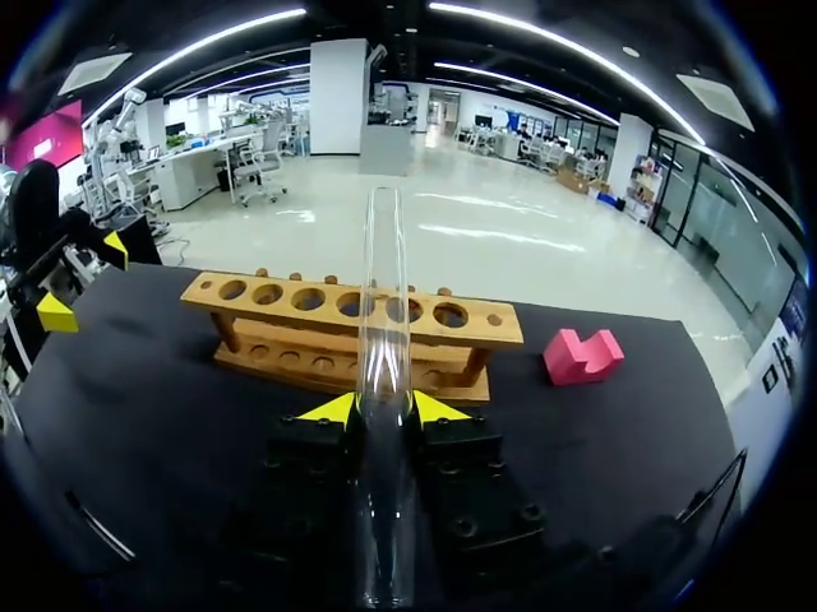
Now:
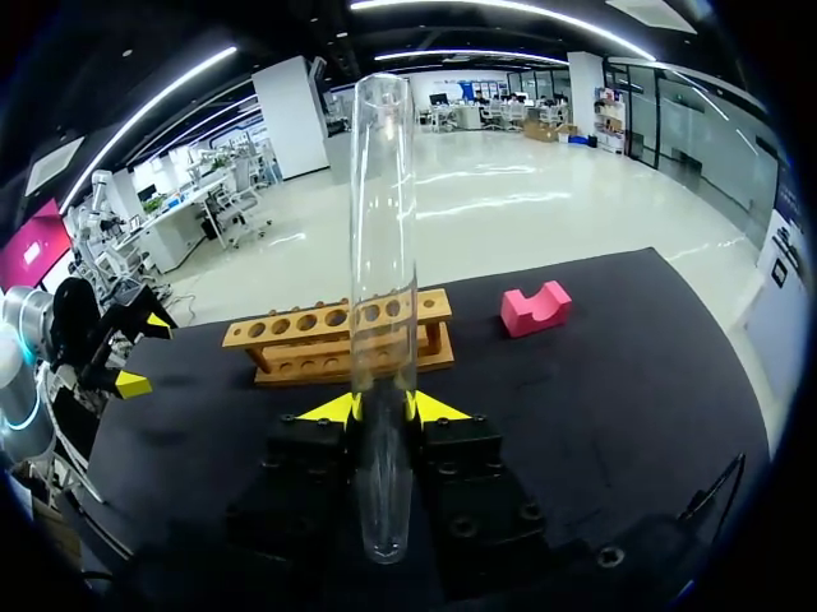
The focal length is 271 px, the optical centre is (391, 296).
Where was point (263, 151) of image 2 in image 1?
[299, 120]
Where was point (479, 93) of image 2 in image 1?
[523, 127]
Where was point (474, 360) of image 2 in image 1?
[509, 403]
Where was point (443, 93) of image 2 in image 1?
[489, 117]
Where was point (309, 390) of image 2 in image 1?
[280, 388]
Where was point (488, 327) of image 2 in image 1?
[528, 366]
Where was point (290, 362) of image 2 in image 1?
[266, 346]
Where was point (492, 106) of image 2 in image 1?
[533, 143]
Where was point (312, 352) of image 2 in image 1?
[299, 341]
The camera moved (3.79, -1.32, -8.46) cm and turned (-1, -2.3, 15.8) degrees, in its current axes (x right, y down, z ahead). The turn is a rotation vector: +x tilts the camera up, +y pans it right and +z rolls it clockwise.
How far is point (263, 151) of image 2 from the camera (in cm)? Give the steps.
In image 1: (299, 120)
Lens distortion: too large to triangulate
Estimated depth ~ 439.9 cm
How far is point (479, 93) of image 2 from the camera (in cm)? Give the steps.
In image 1: (523, 127)
Lens distortion: too large to triangulate
Estimated depth ~ 509.0 cm
